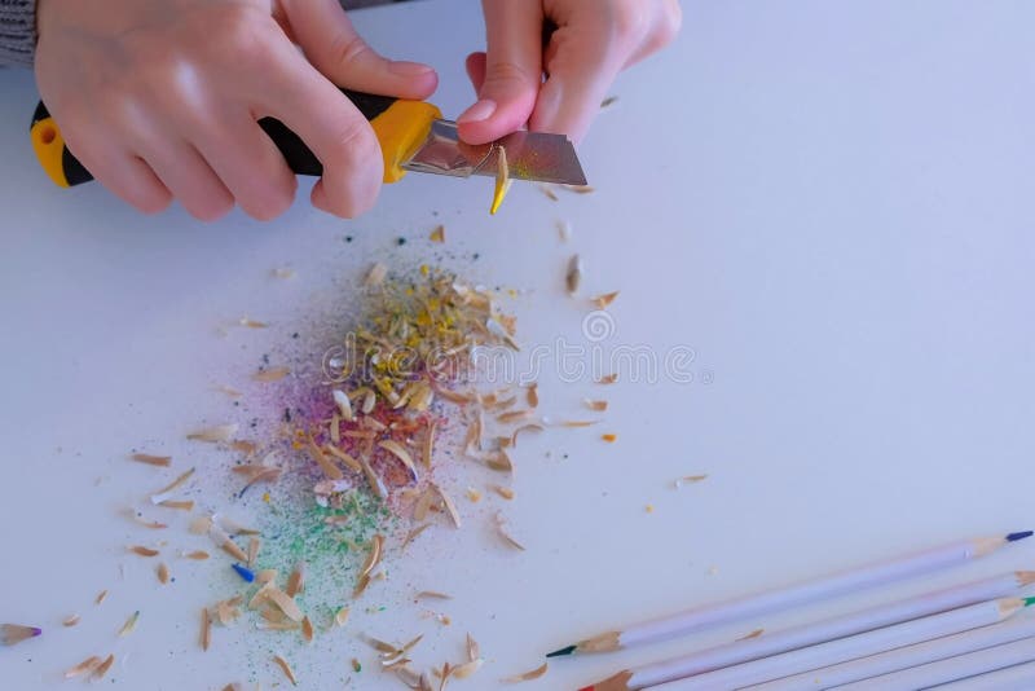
Input: How far into the scene is the metal knife blade, counting from the camera?
Output: 533 mm
Input: distance camera the utility knife
Output: 528 mm
Input: Estimate how far from the lens the surface at column 810, row 166 is.
Output: 607 mm
Input: Find the distance between the yellow knife handle and the camera.
Output: 544 mm
